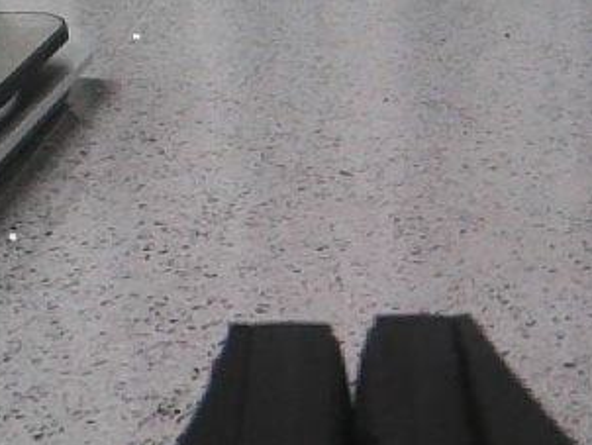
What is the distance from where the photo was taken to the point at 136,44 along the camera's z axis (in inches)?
19.59

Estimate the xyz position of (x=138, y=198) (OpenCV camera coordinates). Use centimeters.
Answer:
(-5.7, -0.9, 35.2)

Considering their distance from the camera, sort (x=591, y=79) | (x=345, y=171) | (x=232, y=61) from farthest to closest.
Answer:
(x=232, y=61) → (x=591, y=79) → (x=345, y=171)

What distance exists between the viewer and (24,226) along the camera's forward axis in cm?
33.9

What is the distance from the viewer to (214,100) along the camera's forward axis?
428mm

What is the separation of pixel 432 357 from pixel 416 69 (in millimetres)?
360

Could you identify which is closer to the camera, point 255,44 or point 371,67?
point 371,67

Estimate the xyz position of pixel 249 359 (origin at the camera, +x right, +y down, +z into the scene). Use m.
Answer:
(-0.005, 0.014, 0.102)

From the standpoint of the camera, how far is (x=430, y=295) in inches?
11.41

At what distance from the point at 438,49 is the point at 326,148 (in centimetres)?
11.9

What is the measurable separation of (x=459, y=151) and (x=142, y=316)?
0.147m

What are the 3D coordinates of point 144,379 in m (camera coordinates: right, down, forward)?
(-0.040, 0.041, 0.264)

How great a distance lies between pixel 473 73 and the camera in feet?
1.446

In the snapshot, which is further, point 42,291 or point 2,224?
point 2,224

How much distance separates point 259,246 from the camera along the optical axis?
31.9 centimetres

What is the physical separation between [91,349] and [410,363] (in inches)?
7.48

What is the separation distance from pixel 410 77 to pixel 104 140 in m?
0.142

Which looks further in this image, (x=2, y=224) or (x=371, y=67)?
(x=371, y=67)

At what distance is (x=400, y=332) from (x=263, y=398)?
0.020 meters

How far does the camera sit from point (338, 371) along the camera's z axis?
0.329ft

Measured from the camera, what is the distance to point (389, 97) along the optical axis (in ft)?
1.380

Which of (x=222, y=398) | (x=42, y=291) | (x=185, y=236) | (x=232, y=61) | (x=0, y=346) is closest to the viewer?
(x=222, y=398)

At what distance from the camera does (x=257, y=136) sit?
15.47 inches
